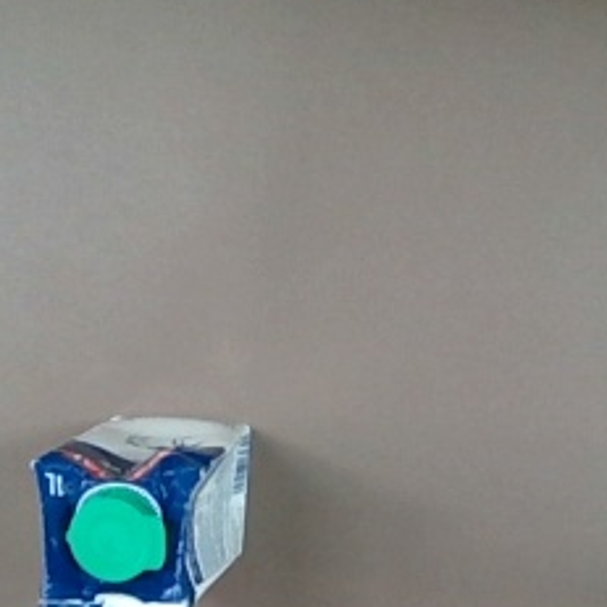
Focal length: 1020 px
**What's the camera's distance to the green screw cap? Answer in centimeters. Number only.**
34.6

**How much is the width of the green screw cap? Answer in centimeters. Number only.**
3.4

